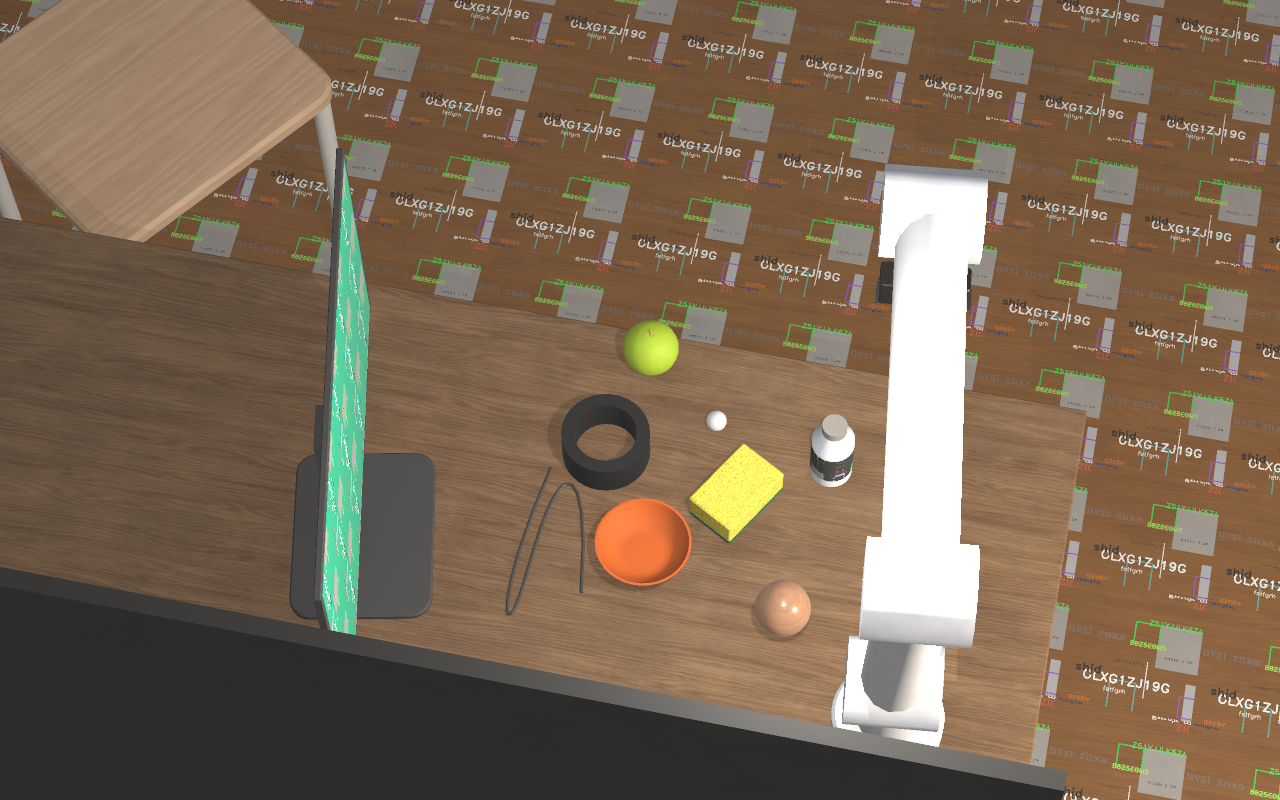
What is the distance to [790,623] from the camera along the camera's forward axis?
3484 mm

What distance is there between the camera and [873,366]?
4.755m

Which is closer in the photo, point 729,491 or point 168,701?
point 168,701

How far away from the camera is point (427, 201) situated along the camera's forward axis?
491.4 centimetres

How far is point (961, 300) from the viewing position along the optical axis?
121.22 inches

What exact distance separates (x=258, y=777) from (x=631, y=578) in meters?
0.540

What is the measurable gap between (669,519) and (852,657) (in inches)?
14.02

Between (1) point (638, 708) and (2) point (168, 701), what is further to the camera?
(2) point (168, 701)

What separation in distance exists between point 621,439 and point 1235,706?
1285 millimetres

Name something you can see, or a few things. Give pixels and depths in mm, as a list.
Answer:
- monitor [356, 484]: 3472 mm
- sponge [736, 493]: 3579 mm

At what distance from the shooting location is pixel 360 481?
3.519 meters

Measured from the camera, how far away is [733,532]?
11.721ft

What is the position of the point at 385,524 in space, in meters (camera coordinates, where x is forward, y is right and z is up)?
(3.597, -0.307, -0.150)

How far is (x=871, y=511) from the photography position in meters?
3.610

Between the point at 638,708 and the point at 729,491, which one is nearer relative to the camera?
the point at 638,708

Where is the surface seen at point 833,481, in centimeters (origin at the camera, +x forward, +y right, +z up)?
(361.3, 23.4, -9.9)

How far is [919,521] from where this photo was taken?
9.499 ft

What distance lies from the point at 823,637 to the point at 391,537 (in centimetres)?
53.2
